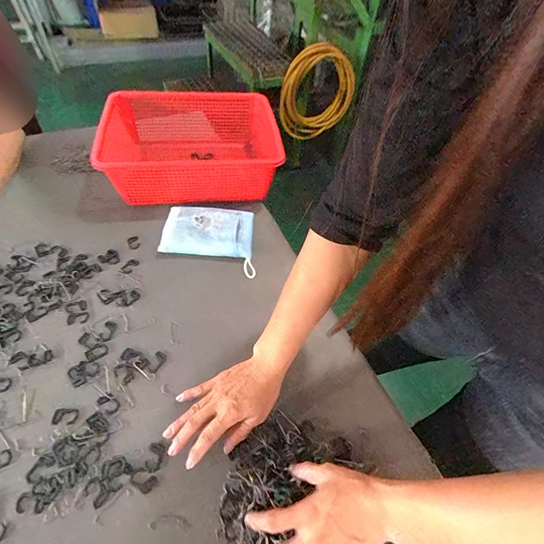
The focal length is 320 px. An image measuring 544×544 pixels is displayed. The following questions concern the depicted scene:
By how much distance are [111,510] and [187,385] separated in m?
0.154

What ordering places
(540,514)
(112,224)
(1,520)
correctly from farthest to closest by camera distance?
(112,224)
(1,520)
(540,514)

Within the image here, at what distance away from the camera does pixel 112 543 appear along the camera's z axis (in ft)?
1.129

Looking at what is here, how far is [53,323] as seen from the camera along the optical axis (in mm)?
485

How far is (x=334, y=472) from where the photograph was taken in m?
0.337

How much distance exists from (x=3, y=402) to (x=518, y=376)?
0.635 meters

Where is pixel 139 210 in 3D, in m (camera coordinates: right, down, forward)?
(-0.273, -0.127, 0.660)

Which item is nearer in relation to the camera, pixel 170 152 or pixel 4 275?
pixel 4 275

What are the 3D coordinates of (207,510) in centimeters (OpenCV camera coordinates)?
(-7.4, 27.1, 36.2)

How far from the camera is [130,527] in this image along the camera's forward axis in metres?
0.353

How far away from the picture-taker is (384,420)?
1.432 feet

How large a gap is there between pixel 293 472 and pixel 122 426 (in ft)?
0.732

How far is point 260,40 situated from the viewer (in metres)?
2.244

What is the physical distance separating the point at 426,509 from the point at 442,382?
0.359 metres

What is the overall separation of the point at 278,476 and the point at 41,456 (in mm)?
285

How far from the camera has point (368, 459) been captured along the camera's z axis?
0.410 m

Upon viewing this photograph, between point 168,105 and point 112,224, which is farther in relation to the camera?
point 168,105

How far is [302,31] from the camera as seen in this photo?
2.106 metres

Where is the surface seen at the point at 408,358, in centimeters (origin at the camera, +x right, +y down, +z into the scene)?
(26.6, 16.8, 62.1)

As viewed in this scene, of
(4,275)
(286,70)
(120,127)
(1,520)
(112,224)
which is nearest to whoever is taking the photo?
(1,520)

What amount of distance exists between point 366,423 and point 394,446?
0.139 feet

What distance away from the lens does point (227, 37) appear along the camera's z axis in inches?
85.73

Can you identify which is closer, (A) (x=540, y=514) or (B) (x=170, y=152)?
(A) (x=540, y=514)
